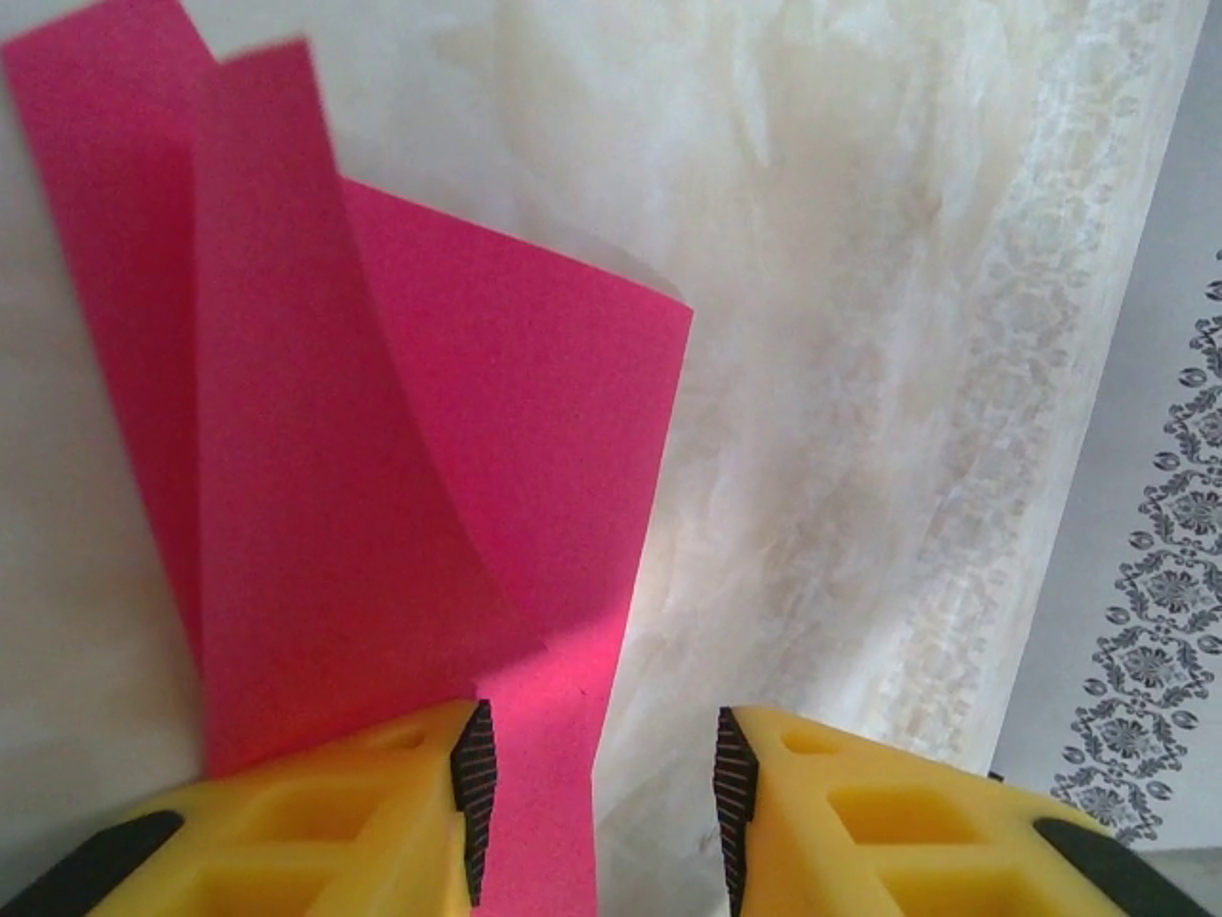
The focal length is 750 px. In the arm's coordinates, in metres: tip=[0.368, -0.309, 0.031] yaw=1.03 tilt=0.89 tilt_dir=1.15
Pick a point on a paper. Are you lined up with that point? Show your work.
Paper: pixel (392, 411)
Going straight down, the gripper lands at: (527, 695)
Gap right in the image ~ -0.017 m
Gap up in the image ~ 0.044 m
Image right, in the arm's axes = (cos(yaw), sin(yaw)) = (cos(1.03), sin(1.03)) = (0.515, 0.857)
Image up, in the arm's axes = (-sin(yaw), cos(yaw)) = (-0.857, 0.515)
Move = gap right * image right + gap up * image up = -0.017 * (0.515, 0.857) + 0.044 * (-0.857, 0.515) = (-0.046, 0.008) m
Target = tip + move = (0.368, -0.309) + (-0.046, 0.008) = (0.322, -0.301) m
Distance to move = sqrt((-0.046)**2 + 0.008**2) = 0.047 m
Lined up (within 0.02 m)? 0.047 >= 0.02, so no
